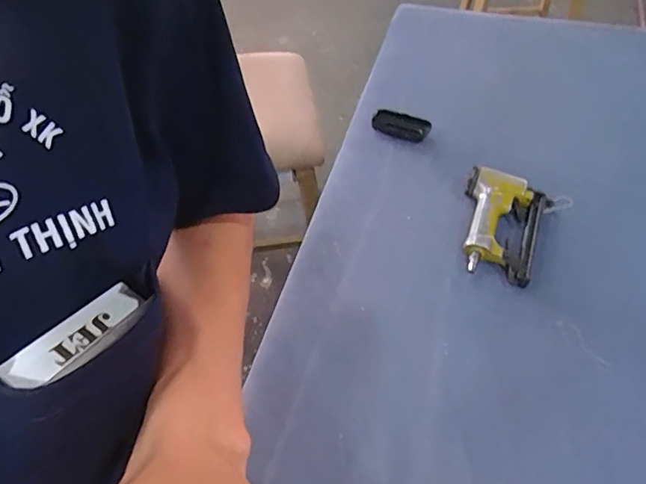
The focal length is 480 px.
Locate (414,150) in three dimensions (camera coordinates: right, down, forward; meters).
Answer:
(0.169, -0.169, 0.871)

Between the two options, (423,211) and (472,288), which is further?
(423,211)

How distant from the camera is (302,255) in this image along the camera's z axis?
738mm

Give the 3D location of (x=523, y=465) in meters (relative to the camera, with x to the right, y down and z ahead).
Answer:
(0.229, 0.255, 0.535)

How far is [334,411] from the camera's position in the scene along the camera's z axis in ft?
1.92

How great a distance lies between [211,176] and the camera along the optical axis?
1.079 feet

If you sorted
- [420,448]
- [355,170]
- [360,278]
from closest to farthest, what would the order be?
[420,448]
[360,278]
[355,170]

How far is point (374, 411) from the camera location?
1.911 ft

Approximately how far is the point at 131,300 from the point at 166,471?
7.4cm

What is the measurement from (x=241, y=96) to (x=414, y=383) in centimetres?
44.1

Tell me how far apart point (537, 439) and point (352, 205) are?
42.5cm

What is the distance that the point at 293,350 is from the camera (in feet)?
2.11

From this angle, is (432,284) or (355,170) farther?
(355,170)

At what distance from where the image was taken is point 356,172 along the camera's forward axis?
2.736 ft

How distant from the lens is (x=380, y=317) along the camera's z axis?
658mm

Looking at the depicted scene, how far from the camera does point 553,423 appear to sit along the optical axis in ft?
1.84

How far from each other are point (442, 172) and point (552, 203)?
18.7 cm

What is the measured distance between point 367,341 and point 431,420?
0.13 meters

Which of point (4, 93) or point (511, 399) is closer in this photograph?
point (4, 93)

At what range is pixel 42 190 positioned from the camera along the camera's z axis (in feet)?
0.59

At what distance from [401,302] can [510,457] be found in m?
0.23

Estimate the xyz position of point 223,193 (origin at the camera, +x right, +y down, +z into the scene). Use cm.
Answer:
(-7.0, -3.4, 33.7)

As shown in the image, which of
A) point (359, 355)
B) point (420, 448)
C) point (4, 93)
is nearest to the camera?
point (4, 93)
